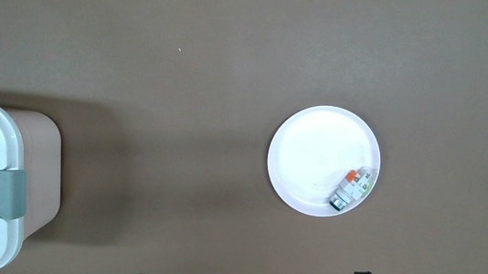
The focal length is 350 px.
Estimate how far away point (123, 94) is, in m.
0.588
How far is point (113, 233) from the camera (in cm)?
62.3
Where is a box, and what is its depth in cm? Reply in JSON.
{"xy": [1, 190], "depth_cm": 45.1}
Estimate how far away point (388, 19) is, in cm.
56.1
